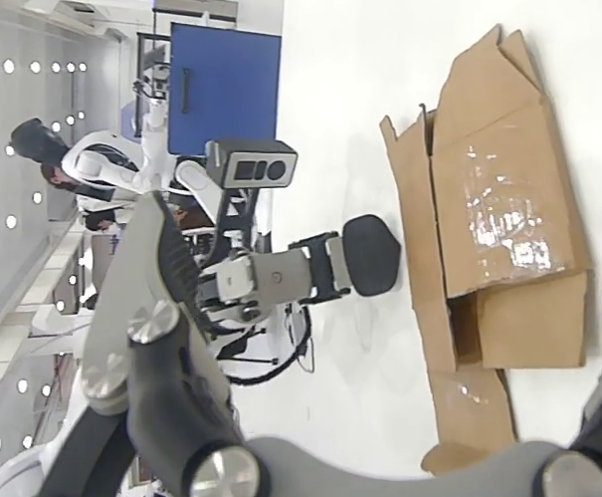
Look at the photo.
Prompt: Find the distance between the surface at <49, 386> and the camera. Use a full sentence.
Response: From where the picture was taken, the surface at <49, 386> is about 647.5 cm away.

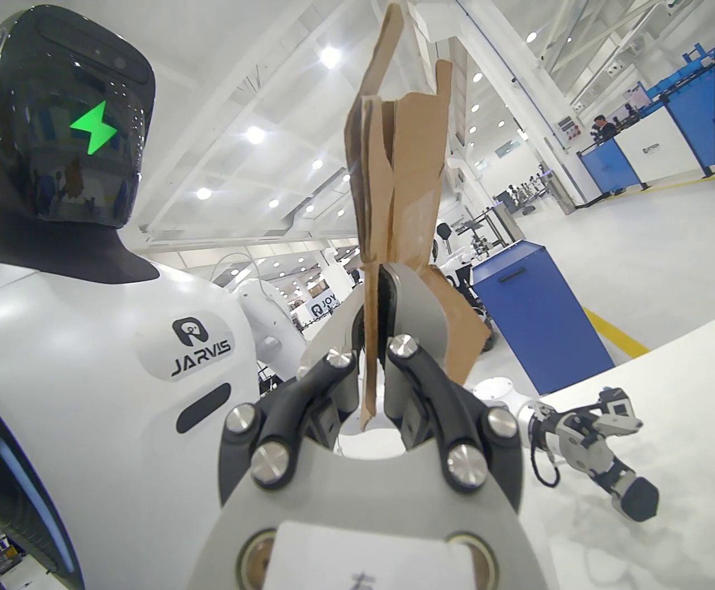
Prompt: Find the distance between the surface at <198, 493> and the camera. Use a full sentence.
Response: From where the picture was taken, the surface at <198, 493> is about 24.1 cm away.

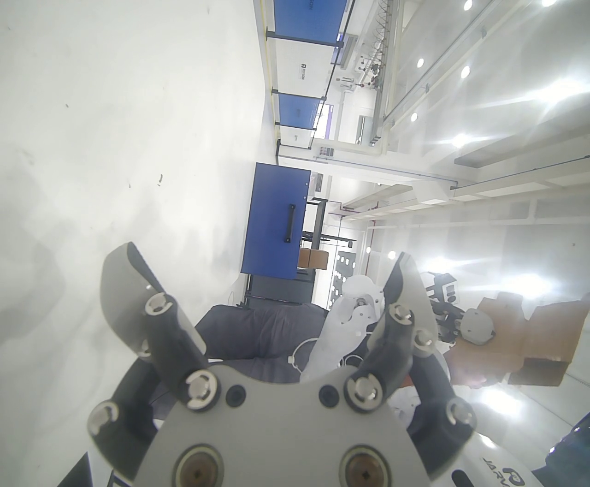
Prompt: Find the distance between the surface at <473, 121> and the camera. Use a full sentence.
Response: From where the picture was taken, the surface at <473, 121> is about 409.7 cm away.

